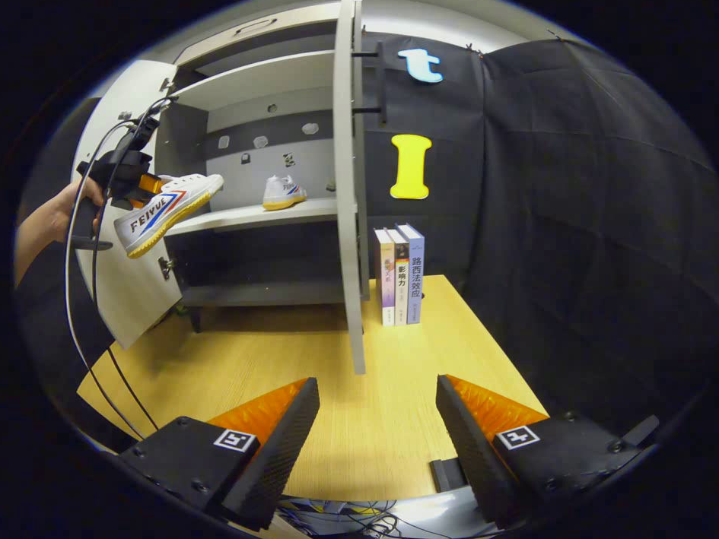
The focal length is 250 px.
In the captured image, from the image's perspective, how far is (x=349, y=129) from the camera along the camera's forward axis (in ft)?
0.584

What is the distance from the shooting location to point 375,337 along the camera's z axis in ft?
1.839

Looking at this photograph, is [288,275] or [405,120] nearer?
[288,275]

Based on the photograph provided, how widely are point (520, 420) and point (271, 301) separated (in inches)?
20.33

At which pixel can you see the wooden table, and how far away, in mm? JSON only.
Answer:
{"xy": [344, 359], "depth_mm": 491}

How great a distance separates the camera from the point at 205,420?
0.990 ft

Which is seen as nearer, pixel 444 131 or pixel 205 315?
pixel 205 315

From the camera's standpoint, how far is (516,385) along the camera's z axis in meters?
0.359

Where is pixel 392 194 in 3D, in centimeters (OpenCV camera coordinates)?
(12.2, -31.6, 86.1)

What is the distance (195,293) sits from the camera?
0.547m

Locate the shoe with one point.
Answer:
(167, 211)

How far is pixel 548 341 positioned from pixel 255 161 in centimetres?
124.6

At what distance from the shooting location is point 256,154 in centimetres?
64.6

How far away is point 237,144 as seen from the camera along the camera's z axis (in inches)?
24.50

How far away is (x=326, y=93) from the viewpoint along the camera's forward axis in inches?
22.09

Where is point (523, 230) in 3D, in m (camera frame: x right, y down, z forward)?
(0.607, -0.169, 0.742)

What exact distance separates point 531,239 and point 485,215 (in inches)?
10.74

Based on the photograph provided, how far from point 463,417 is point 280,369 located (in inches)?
18.47

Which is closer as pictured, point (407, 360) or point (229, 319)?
point (407, 360)
